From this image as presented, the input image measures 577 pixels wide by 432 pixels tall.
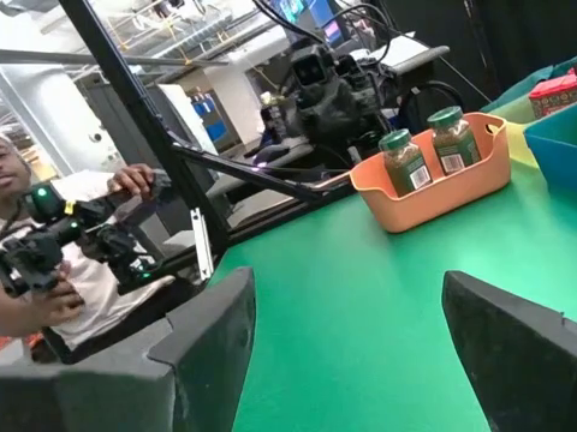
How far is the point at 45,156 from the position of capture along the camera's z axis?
13.210 feet

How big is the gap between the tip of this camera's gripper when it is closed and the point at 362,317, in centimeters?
31.0

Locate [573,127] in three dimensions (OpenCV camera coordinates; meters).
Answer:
(0.340, -0.106, 0.442)

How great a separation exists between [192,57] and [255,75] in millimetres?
773

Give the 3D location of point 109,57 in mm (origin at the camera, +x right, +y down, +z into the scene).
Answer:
(-323, -289, 734)

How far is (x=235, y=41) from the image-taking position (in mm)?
4724

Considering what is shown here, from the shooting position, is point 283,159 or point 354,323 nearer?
point 354,323

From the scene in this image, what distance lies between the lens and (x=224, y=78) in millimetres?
4767

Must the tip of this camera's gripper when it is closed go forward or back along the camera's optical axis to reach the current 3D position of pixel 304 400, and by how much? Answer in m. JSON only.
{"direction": "forward", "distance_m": 0.228}

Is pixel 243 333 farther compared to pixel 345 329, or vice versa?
pixel 345 329

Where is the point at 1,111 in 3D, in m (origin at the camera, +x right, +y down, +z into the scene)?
(-2.843, -1.047, 4.089)

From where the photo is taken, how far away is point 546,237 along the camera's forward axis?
0.366 m

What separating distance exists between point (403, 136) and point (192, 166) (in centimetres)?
46.4

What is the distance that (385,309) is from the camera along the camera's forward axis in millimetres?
394

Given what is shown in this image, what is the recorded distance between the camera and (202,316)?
79 mm

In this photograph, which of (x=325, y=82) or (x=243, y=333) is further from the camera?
(x=325, y=82)

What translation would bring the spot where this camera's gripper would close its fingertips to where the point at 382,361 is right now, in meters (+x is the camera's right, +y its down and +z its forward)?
(0.063, 0.106, 0.223)

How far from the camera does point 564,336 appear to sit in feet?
0.207

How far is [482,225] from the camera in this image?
0.440 m

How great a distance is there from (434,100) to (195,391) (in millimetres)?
1593

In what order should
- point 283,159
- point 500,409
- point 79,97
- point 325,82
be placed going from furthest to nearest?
point 79,97
point 283,159
point 325,82
point 500,409

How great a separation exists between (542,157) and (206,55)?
15.996 feet

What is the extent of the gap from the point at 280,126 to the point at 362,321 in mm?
339

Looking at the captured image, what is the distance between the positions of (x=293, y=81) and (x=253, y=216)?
0.373 m

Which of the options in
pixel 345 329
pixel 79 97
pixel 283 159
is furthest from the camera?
pixel 79 97

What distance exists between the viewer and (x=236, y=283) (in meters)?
0.098

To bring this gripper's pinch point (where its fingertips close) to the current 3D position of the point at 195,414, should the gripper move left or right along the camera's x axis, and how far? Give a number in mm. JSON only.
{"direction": "left", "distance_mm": 35}
